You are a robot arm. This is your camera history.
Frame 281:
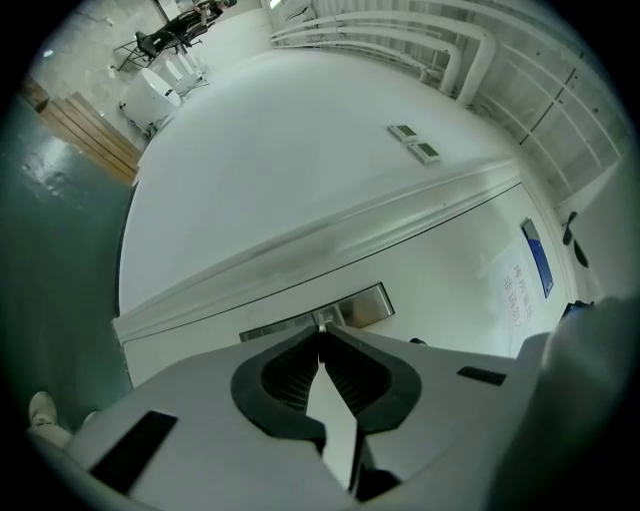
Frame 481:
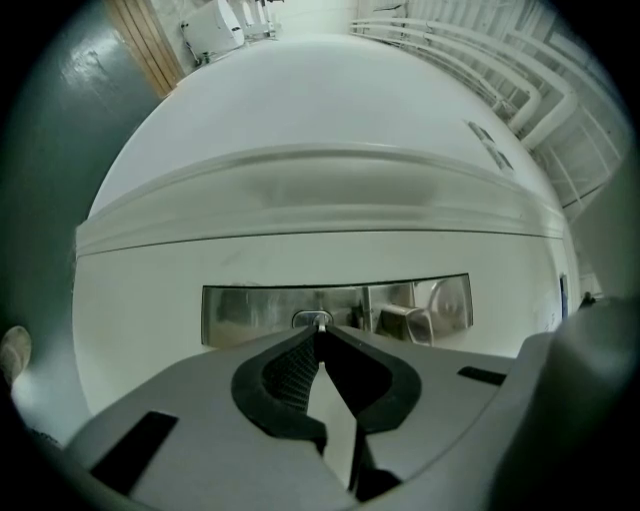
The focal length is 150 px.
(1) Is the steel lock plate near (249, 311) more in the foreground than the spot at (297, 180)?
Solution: Yes
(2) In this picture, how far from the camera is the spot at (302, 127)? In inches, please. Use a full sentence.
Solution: The spot at (302, 127) appears at a camera distance of 6.9 in.
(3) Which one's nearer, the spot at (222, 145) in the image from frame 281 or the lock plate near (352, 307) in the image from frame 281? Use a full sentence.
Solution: Between the spot at (222, 145) in the image from frame 281 and the lock plate near (352, 307) in the image from frame 281, the one that comes first in depth is the lock plate near (352, 307) in the image from frame 281.
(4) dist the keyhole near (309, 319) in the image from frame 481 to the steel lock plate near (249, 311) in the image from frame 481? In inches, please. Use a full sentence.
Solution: From the keyhole near (309, 319) in the image from frame 481 to the steel lock plate near (249, 311) in the image from frame 481 it is 2.4 in.
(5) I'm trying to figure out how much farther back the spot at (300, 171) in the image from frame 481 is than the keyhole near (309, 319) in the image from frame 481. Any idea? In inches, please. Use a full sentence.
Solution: From the camera, the spot at (300, 171) in the image from frame 481 is more distant than the keyhole near (309, 319) in the image from frame 481 by 1.0 in.
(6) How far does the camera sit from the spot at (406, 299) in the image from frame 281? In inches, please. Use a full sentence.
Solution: Looking through the camera, the spot at (406, 299) in the image from frame 281 is about 10.8 in away.
